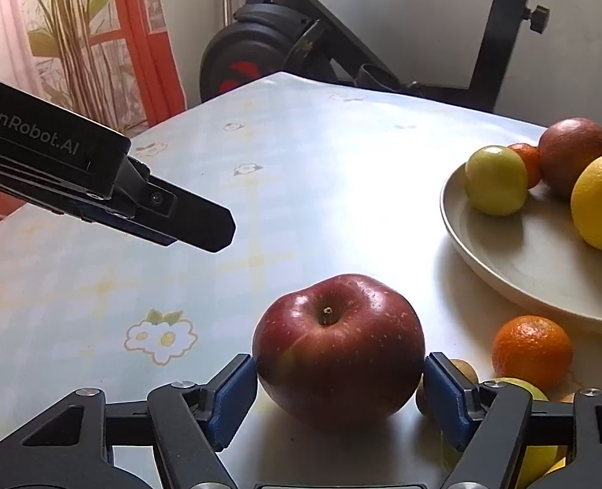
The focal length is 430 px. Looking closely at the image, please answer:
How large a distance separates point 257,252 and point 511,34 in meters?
0.673

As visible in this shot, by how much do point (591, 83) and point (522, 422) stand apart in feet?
3.539

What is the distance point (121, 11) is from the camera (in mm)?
709

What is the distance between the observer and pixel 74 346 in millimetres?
239

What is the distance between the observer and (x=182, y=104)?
892 millimetres

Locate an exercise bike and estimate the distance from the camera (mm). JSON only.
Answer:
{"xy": [498, 37], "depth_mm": 682}

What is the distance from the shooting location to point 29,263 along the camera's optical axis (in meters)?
0.320

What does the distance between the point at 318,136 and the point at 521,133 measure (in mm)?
209

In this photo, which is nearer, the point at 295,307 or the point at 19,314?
the point at 295,307

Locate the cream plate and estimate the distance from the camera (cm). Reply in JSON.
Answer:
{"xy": [567, 281], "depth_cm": 22.4}

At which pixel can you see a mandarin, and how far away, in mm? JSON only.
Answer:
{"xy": [531, 351], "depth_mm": 164}

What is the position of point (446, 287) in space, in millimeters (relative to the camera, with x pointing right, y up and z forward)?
(83, -24, 241)

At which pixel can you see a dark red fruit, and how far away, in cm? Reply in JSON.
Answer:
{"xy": [575, 154], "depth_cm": 25.0}

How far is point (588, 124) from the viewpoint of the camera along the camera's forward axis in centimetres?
25.5

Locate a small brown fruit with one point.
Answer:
(465, 370)

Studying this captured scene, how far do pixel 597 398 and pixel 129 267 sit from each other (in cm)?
28.8

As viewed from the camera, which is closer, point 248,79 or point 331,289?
point 331,289

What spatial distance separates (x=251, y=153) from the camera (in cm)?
41.5

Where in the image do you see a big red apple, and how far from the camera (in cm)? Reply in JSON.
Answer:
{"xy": [337, 351], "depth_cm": 12.5}

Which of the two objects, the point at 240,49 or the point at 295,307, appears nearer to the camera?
the point at 295,307

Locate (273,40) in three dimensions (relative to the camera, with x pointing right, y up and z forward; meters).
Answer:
(-0.074, 0.485, 0.968)

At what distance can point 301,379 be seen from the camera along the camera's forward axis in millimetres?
127

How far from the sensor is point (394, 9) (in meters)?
1.035
